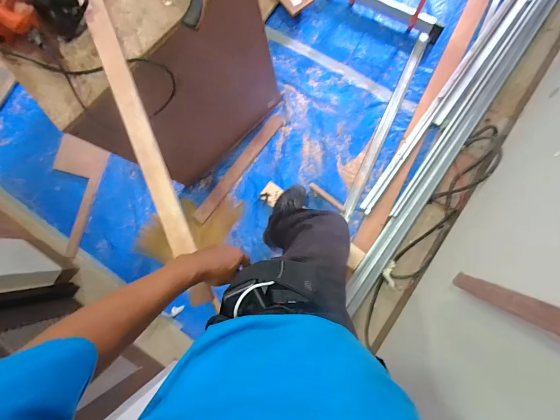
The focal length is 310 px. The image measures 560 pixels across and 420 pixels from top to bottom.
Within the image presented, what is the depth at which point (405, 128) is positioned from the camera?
144.0cm

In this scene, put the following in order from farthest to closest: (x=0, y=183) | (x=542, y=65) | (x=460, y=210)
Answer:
1. (x=0, y=183)
2. (x=542, y=65)
3. (x=460, y=210)

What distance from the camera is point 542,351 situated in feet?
1.567

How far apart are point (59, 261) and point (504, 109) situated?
7.522 feet

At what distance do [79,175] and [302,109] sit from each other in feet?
3.778

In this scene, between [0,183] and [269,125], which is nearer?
[269,125]

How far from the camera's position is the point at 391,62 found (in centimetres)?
148.4

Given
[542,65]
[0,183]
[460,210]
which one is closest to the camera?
[460,210]

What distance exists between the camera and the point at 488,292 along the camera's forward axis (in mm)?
704

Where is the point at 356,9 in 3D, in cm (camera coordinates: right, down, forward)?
(37.2, -97.8, 151.6)

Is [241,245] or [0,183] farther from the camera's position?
[0,183]

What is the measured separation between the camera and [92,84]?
74.4 centimetres

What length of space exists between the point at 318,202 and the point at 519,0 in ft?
4.377

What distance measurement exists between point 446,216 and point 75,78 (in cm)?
137.0

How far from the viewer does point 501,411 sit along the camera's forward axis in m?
0.514

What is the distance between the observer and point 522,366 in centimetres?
50.0

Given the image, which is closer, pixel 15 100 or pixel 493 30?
pixel 493 30

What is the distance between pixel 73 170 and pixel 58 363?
5.221 ft

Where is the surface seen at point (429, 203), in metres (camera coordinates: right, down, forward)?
(0.656, -0.028, 1.369)

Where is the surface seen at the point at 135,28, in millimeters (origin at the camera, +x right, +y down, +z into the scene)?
(-345, -434, 745)

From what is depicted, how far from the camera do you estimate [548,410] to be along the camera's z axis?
44.6 cm

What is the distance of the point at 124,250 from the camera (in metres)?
1.528

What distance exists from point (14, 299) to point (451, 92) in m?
2.038
